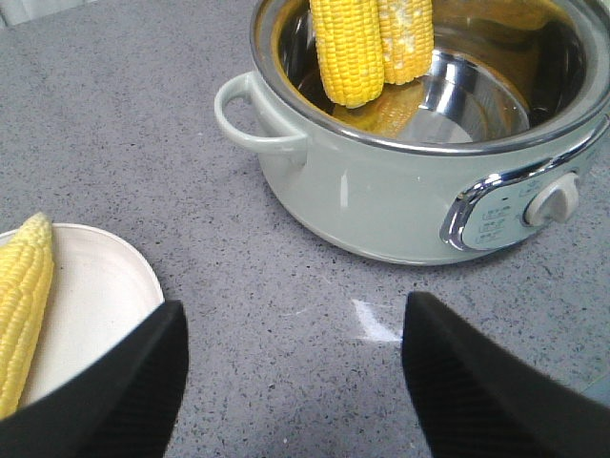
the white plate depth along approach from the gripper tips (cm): 20.2
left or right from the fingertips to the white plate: left
